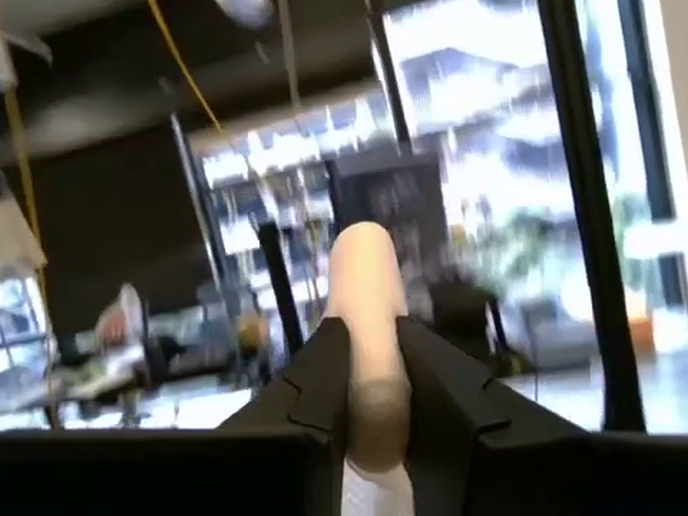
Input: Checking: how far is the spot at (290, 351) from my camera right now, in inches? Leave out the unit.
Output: 47.8
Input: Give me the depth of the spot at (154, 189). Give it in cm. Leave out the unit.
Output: 338.5
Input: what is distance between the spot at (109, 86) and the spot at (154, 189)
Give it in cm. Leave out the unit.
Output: 82.0
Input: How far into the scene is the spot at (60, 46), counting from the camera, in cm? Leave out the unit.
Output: 330.4
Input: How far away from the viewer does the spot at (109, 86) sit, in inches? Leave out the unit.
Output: 130.9
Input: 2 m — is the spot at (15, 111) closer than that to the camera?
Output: No
